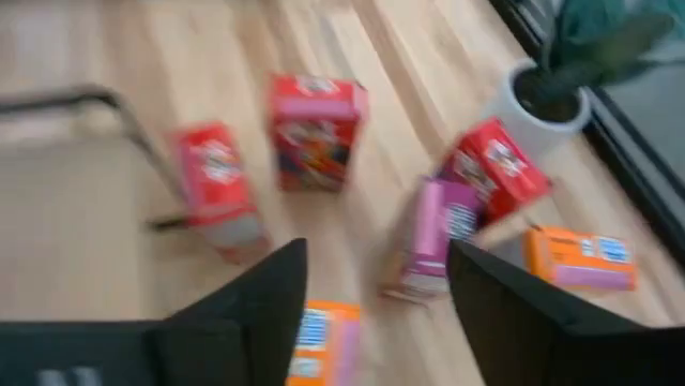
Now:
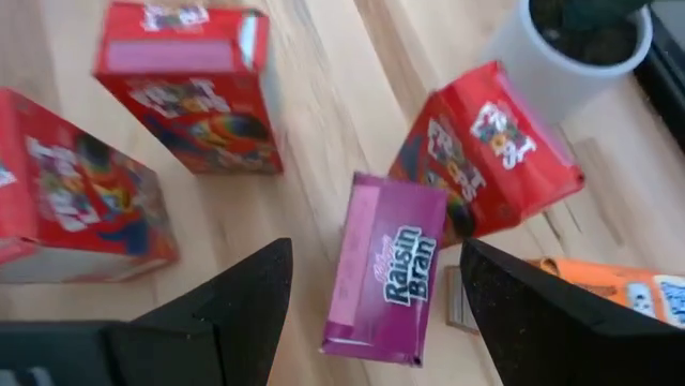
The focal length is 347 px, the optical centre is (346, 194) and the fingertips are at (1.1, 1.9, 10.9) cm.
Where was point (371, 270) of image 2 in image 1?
[439, 226]
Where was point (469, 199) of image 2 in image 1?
[483, 199]
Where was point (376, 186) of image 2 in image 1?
[439, 183]
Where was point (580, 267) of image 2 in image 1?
[555, 231]
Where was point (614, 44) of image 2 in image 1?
[565, 111]
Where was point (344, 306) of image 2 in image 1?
[425, 245]
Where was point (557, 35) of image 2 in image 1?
[530, 105]
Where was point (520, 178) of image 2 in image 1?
[518, 183]
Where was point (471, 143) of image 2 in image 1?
[488, 163]
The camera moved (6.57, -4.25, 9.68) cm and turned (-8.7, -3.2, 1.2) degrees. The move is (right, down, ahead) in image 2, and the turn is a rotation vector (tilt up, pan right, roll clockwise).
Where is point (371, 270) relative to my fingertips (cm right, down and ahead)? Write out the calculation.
In image 1: (439, 226)
Lens distortion: small
With the camera's turn undone = (439, 226) rotated by (8.7, 3.2, -1.2) degrees = (460, 171)
Parallax in y = 171 - 270 = -99 px
Pixels from centre = 171 - 194 = -23 px
Depth = (focal length · move down - pixels from centre · move ahead) / parallax = (347 · (-4.25) - (-23) · 9.68) / (-99) = (-1474.75 - (-222.64)) / (-99) = -1252.11 / (-99) = 12.6 cm
Right of the camera = (x - centre x) · depth / focal length = (371 - 346) · 12.6 / 347 = 0.9 cm
Down from the camera = (y - centre y) · depth / focal length = (270 - 194) · 12.6 / 347 = 2.8 cm
Offset = (right, down, depth) - fingertips = (0.9, 2.8, 12.6) - (1.1, 1.9, 10.9) = (-0.2, 0.9, 1.7) cm
Would the fingertips close on that exact spot? maybe
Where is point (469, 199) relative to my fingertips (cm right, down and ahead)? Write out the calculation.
In image 1: (483, 199)
Lens distortion: small
With the camera's turn undone = (483, 199) rotated by (8.7, 3.2, -1.2) degrees = (507, 142)
Parallax in y = 142 - 199 = -57 px
Pixels from centre = 142 - 194 = -52 px
Depth = (focal length · move down - pixels from centre · move ahead) / parallax = (347 · (-4.25) - (-52) · 9.68) / (-57) = (-1474.75 - (-503.36)) / (-57) = -971.39 / (-57) = 17.0 cm
Right of the camera = (x - centre x) · depth / focal length = (469 - 346) · 17.0 / 347 = 6.0 cm
Down from the camera = (y - centre y) · depth / focal length = (199 - 194) · 17.0 / 347 = 0.2 cm
Offset = (right, down, depth) - fingertips = (6.0, 0.2, 17.0) - (1.1, 1.9, 10.9) = (4.9, -1.7, 6.1) cm
Would the fingertips close on that exact spot? no
